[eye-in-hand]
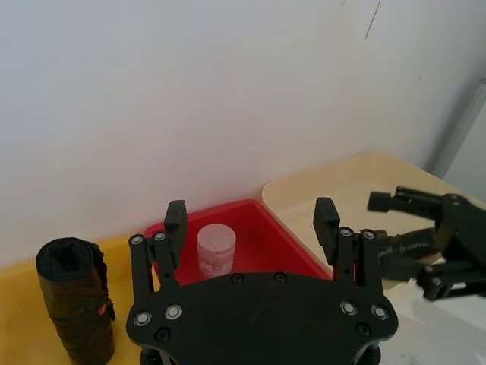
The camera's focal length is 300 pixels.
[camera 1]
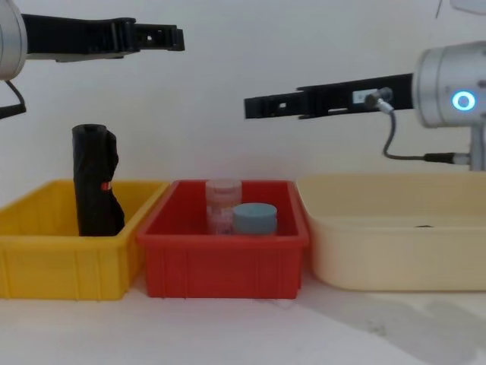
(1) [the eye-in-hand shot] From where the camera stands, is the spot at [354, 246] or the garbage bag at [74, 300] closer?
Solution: spot at [354, 246]
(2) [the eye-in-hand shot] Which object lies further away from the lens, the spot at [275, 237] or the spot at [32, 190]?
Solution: spot at [275, 237]
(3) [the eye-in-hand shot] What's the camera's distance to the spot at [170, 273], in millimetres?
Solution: 136
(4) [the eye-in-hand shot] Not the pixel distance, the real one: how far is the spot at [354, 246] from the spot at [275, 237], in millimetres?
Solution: 302
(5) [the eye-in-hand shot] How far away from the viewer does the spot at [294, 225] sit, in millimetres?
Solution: 567
